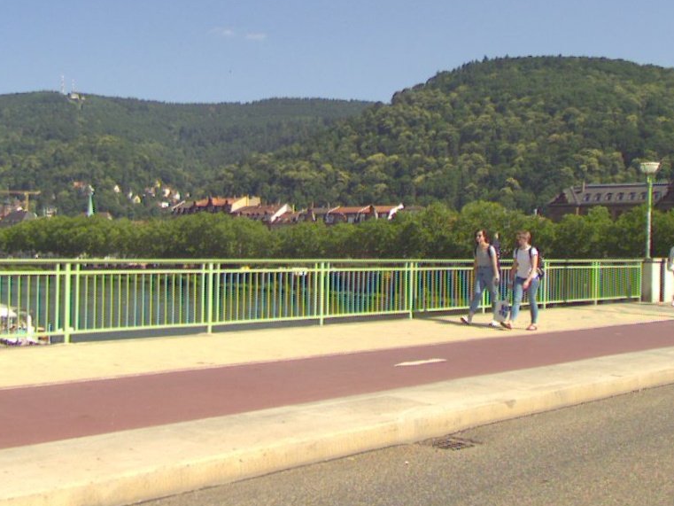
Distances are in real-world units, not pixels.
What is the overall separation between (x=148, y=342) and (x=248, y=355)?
162cm

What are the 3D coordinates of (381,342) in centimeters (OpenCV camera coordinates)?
(56, 118, 1236)

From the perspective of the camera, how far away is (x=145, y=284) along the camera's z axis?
11.8 m

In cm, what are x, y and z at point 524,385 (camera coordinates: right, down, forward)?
(182, 127, 918)

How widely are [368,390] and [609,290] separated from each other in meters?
15.2

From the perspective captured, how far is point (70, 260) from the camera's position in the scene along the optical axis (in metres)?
10.8

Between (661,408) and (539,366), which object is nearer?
(661,408)

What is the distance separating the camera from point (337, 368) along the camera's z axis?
9.60 meters

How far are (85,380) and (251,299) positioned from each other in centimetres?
515

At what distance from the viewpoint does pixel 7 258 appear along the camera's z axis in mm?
10117

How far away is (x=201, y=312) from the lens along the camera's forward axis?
12.4 m

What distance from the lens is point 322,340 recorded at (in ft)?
40.1

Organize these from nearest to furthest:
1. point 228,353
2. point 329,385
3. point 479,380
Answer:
point 329,385
point 479,380
point 228,353

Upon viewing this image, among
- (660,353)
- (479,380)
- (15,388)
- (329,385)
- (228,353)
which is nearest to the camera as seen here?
(15,388)

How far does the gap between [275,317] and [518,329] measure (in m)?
4.05

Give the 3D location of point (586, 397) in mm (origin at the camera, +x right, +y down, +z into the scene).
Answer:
(2518, 1434, 9645)

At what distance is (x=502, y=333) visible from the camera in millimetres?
14209

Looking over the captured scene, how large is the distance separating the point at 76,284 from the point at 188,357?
1887 millimetres

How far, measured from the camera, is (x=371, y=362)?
399 inches

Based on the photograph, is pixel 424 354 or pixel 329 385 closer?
pixel 329 385

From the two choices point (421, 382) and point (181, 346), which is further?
point (181, 346)

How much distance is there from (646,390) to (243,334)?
5161mm

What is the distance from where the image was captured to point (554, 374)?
32.9ft
